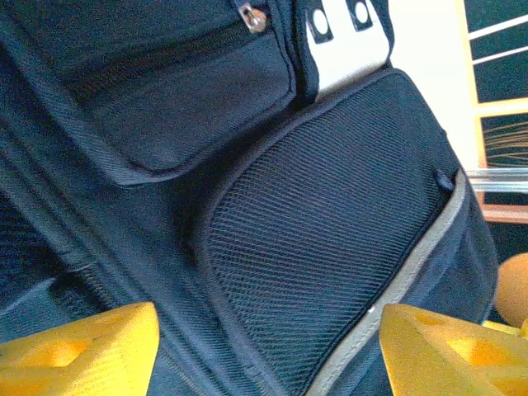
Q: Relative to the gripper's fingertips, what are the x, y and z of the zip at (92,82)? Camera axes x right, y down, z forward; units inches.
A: (-2.2, -2.8, 0.4)
